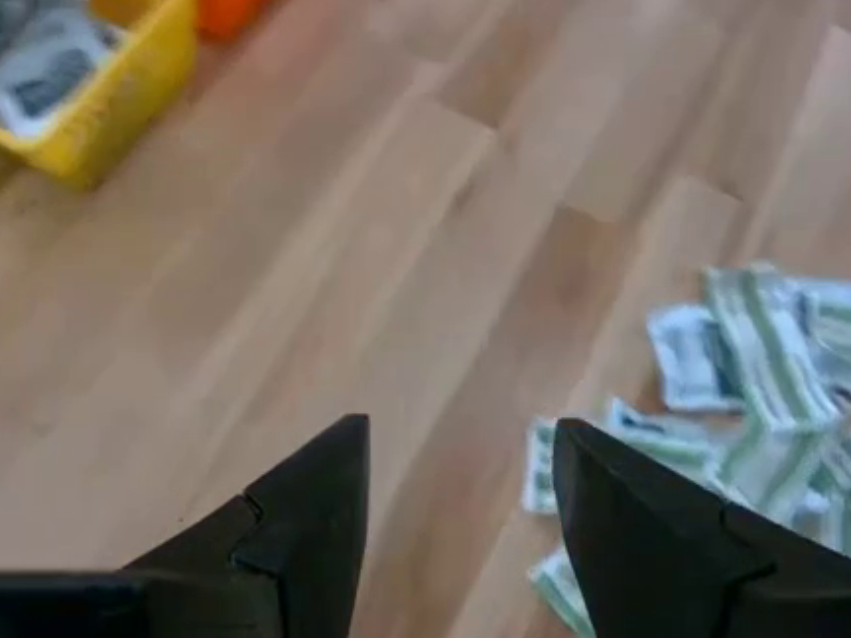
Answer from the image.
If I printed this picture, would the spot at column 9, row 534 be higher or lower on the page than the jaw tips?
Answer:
In the picture, the spot at column 9, row 534 appears lower than the jaw tips.
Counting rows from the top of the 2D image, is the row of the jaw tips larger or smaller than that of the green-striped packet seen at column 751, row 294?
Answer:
The row number is larger for the jaw tips.
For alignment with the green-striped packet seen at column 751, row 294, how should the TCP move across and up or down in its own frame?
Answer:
Move 14.9 cm right and 2.3 cm down.
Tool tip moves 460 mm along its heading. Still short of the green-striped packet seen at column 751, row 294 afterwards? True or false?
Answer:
false
